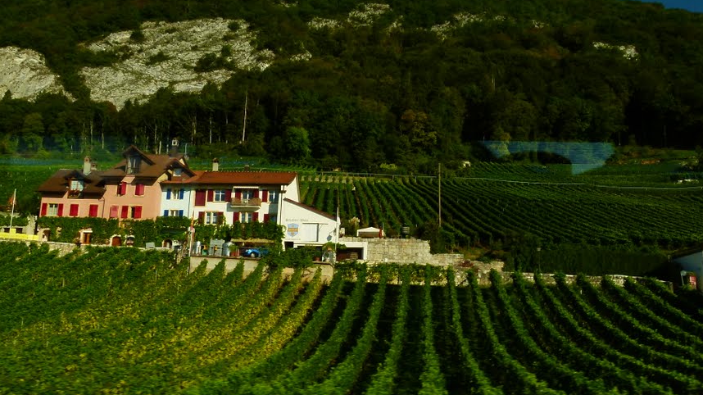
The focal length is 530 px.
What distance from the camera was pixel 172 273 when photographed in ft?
107

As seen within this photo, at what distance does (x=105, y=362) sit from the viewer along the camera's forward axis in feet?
51.6

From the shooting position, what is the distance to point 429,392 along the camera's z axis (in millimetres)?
12571

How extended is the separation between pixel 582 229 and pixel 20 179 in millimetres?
59624

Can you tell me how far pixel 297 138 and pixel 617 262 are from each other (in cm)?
5195

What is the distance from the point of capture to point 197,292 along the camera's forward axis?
28.6 metres

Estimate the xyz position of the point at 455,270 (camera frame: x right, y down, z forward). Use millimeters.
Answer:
(7190, 5009, 36240)

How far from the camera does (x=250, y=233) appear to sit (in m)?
40.1

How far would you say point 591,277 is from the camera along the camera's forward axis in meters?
35.6

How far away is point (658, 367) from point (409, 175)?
176 ft

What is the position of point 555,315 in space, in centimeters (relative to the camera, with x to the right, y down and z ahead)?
(1129, 653, 2923)

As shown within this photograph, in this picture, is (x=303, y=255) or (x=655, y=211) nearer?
(x=303, y=255)

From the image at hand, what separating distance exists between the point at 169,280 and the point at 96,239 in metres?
14.0

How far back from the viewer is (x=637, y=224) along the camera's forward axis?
4854cm

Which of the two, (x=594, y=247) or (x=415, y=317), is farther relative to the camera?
(x=594, y=247)

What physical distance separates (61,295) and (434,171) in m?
54.2

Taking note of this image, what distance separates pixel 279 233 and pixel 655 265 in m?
27.2

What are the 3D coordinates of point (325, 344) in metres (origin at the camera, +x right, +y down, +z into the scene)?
(-1.08, 6.14, 21.72)

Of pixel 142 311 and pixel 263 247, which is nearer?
pixel 142 311

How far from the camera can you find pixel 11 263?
33.5m

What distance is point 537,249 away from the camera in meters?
38.8

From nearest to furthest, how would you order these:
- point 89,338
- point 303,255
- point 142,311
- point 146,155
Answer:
point 89,338
point 142,311
point 303,255
point 146,155

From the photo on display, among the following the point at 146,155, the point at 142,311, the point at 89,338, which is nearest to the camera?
the point at 89,338
